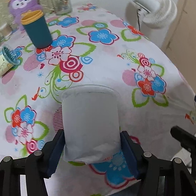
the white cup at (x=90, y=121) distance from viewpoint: 9.9 centimeters
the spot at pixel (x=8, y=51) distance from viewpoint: 23.0 centimeters
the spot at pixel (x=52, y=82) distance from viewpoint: 21.4 centimeters
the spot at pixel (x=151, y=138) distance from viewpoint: 16.2 centimeters
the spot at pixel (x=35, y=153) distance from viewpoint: 6.7 centimeters
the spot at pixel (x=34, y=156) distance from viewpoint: 6.3 centimeters
